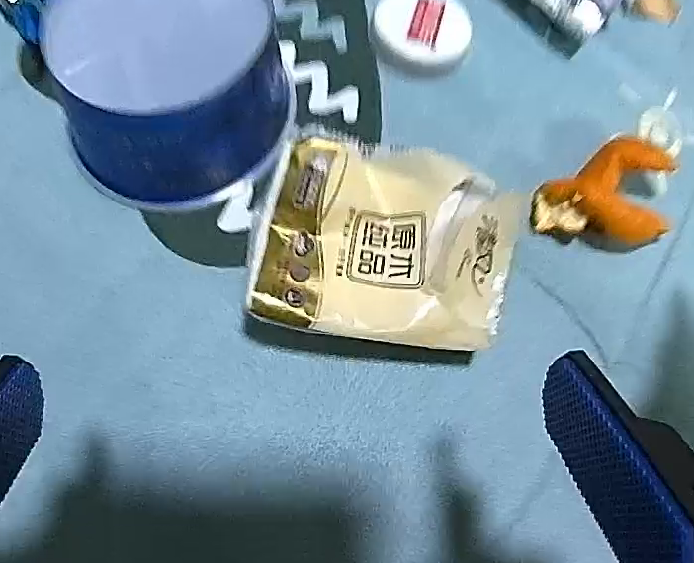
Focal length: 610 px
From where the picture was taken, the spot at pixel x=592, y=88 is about 23 cm away.
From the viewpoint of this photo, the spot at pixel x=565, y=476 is 19 cm away.
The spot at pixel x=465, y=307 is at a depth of 17 cm.
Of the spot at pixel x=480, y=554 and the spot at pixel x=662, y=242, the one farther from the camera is the spot at pixel x=662, y=242.
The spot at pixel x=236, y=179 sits 20 cm from the camera.
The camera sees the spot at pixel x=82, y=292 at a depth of 19 cm.
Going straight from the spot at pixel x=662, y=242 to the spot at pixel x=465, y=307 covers 10 cm.
